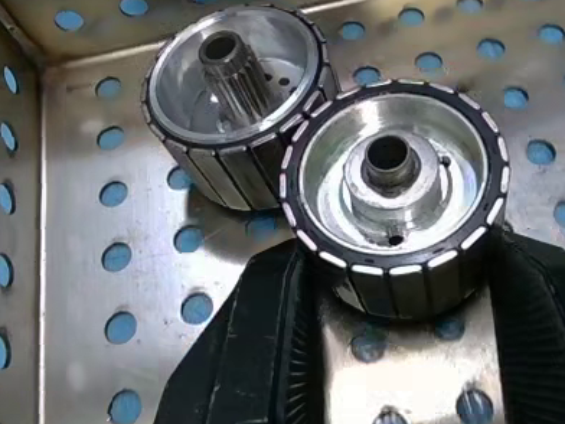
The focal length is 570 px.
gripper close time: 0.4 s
Camera-to-spot at (438,280) range? about 8.7 centimetres
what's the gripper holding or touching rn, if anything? the cylindrical part on the right
How far does the spot at (188,159) lie from the point of view of this shot? about 10.3 centimetres
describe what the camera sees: Two cylindrical metal parts with dark segmented rims and hollow central shafts are in a perforated metal bin, with black gripper fingers reaching in from the bottom.
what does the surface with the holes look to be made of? metal
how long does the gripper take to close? The gripper takes 0.4 s to close.
What distance separates the metal rollers seen at (394,195) from the spot at (438,280)? about 1.5 centimetres
What depth would a depth sensor at the camera report for the metal rollers seen at (394,195)? about 8.9 centimetres
